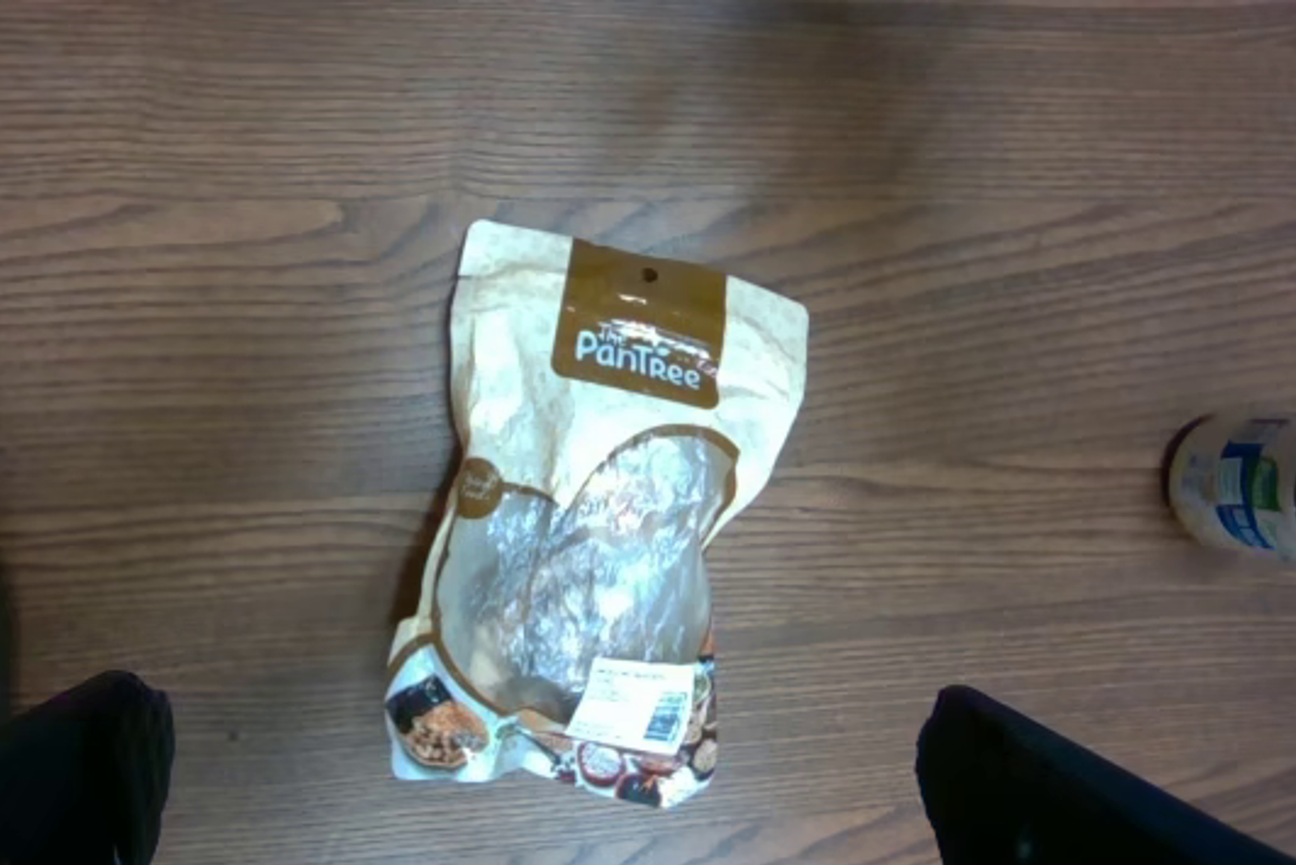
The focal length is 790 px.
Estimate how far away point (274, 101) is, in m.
0.322
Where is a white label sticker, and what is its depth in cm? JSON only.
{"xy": [629, 717], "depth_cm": 31.1}
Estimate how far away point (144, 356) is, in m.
0.317
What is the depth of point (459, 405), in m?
0.323
